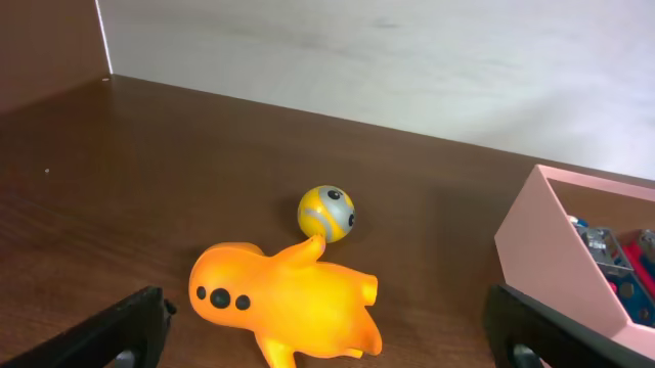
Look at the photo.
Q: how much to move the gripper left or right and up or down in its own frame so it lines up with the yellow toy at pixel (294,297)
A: Shift 0.023 metres to the left and 0.094 metres down.
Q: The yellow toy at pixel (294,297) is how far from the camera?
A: 0.222 metres from the camera.
